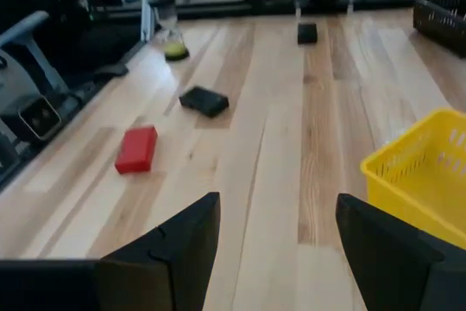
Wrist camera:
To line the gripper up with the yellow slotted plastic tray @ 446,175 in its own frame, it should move 6.5 inches to the right and 1.9 inches down.
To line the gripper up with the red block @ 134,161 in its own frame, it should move 5.4 inches to the left and 2.0 inches down.
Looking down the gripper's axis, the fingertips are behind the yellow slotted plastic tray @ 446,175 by 5.4 inches.
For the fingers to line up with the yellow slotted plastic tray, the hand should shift 6.5 inches to the right.
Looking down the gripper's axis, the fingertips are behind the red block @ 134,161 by 7.1 inches.
